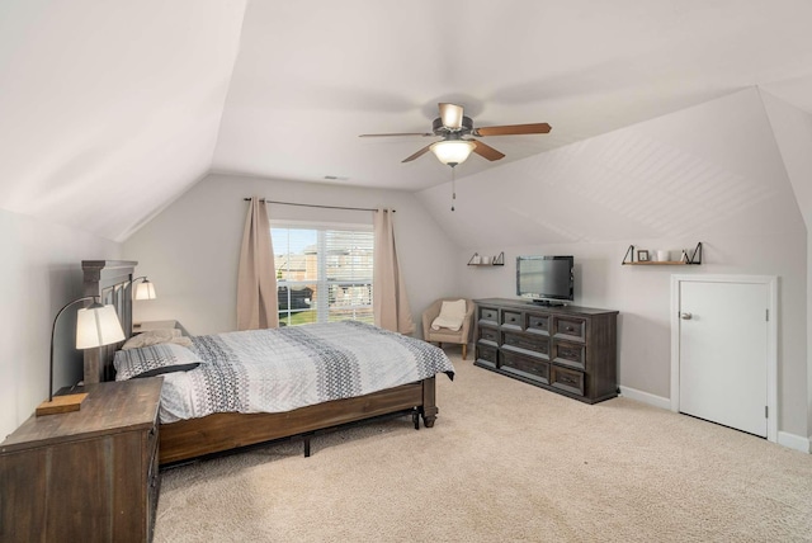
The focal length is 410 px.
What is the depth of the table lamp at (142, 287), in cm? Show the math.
Edge pixels: (144, 276), (144, 300)
Physical size ≈ 24.9 cm
Size in pixels = 300 − 276 = 24 px
Depth = focal length × physical size ÷ size in pixels = 410 × 24.9 ÷ 24 = 425.4 cm
